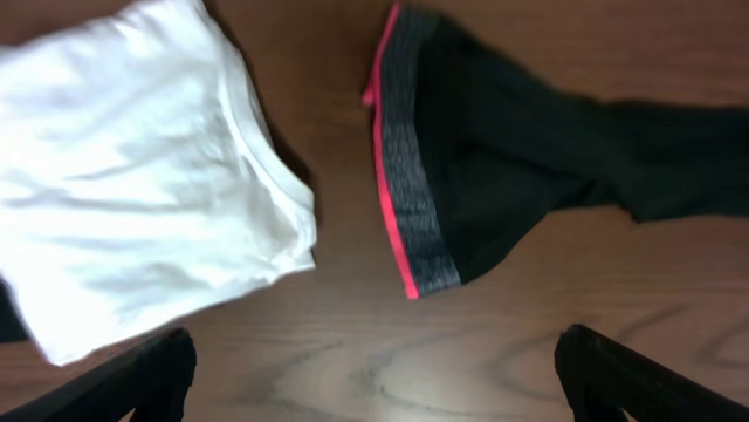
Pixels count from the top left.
Forward gap along the approach axis between gripper tips and the black garment at column 506, row 150 (cm)? Leave out the unit. -> 25.5
Quick one: lateral offset from the jaws to the white garment at column 157, row 218 (cm)? -> left 14.9
Ignoring left-right and up-down, how far ahead of the fingers along the gripper's axis is the white garment at column 157, row 218 (cm)? Leave out the unit. -> 15.8
The black garment at column 506, row 150, relative to the gripper: left side or right side? -> right
